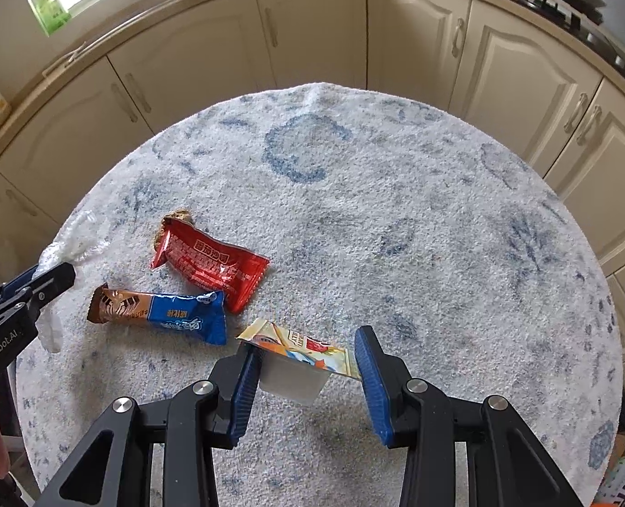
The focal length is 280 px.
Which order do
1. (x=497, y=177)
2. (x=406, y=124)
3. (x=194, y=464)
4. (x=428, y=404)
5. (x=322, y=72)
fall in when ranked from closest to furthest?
(x=194, y=464), (x=428, y=404), (x=497, y=177), (x=406, y=124), (x=322, y=72)

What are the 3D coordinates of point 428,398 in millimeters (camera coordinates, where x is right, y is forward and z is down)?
(33, 66, 41)

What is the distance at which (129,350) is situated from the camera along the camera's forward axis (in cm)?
14.8

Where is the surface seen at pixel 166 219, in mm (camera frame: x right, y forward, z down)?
(-93, 160, -22)

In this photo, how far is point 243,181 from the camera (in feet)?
0.643

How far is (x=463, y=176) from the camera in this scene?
180 mm

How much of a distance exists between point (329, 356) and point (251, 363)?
32 millimetres

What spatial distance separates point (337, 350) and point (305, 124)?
0.593ft

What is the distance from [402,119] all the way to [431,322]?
0.555ft

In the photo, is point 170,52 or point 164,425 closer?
point 164,425

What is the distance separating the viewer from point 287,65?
2.507ft

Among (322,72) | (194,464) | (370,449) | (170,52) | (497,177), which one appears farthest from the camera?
(322,72)

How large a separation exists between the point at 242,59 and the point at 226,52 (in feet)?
0.196

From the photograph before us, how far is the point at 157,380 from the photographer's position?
139mm

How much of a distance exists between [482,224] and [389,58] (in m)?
1.009

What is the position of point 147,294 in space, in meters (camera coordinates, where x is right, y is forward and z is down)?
(-0.101, 0.149, 0.025)

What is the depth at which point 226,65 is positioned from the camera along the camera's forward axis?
2.121 ft

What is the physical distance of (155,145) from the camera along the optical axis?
235 mm

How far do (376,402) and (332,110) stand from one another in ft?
0.737

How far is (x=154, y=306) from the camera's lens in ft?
0.475

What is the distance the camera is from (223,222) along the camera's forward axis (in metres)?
0.182

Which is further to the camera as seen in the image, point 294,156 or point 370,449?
point 294,156

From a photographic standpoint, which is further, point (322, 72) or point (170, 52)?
point (322, 72)
